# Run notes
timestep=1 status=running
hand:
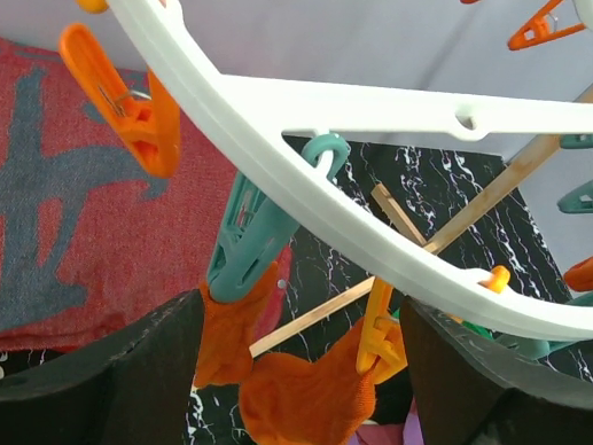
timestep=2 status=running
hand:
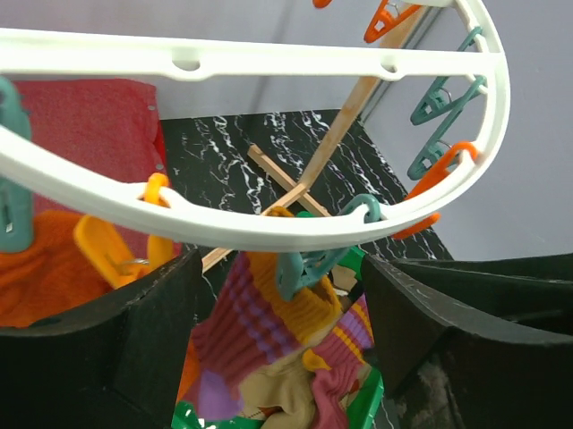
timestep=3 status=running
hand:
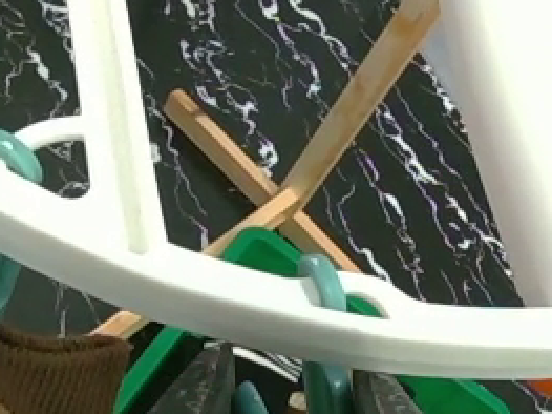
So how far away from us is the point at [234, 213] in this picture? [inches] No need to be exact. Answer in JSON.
{"result_in": 27}
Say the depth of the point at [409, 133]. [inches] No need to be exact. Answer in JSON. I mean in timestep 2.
{"result_in": 34}
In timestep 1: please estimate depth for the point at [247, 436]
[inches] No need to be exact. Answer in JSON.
{"result_in": 19}
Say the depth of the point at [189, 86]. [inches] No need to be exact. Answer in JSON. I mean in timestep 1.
{"result_in": 4}
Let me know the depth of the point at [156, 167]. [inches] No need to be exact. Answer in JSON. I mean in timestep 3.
{"result_in": 27}
